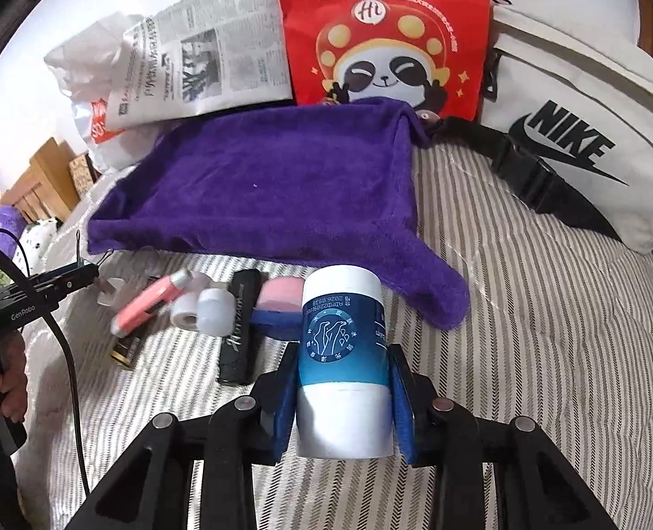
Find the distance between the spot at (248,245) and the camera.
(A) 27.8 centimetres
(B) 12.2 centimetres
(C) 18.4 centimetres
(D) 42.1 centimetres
(C)

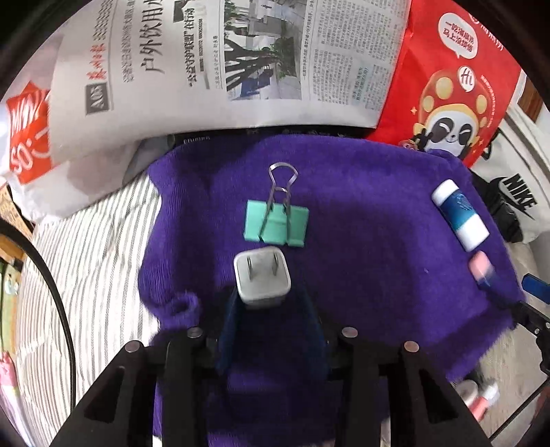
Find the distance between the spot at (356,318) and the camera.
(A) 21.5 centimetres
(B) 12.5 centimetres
(B)

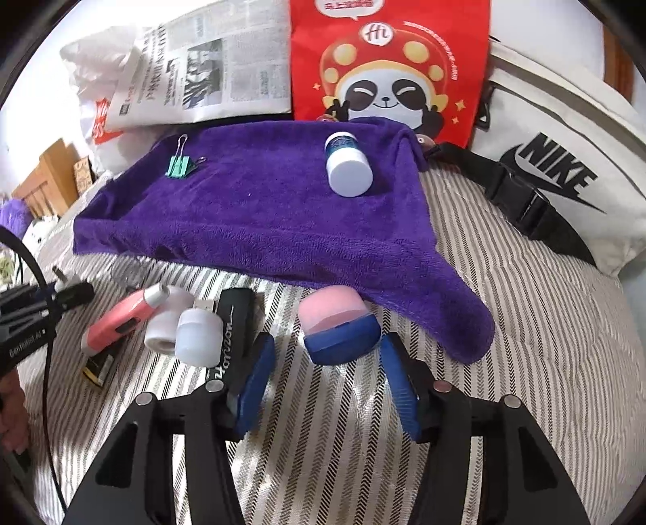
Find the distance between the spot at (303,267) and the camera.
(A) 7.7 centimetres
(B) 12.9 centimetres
(B)

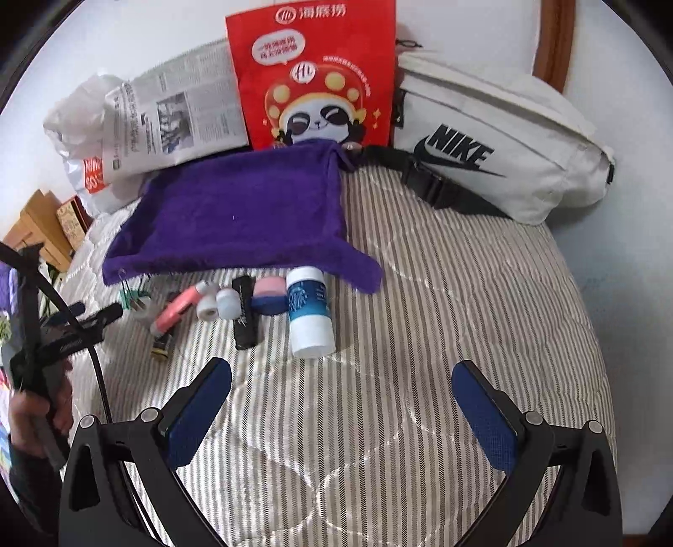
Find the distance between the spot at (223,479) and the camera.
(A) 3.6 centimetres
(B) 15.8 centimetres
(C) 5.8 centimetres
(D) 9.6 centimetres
(B)

